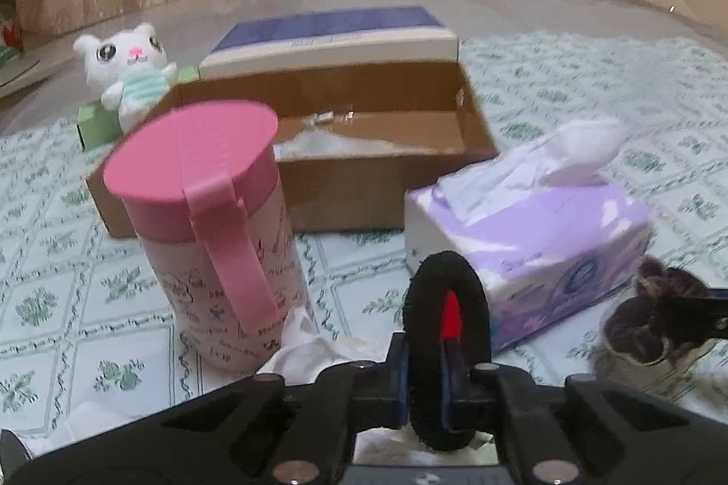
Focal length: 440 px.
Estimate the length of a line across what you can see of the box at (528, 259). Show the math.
Real size ≈ 8.1 cm
Edges: (528, 197), (529, 334)
Size in pixels = √((529 − 528)² + (334 − 197)²) = 137 px
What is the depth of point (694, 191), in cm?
39.4
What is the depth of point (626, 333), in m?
0.206
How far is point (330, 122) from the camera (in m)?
0.479
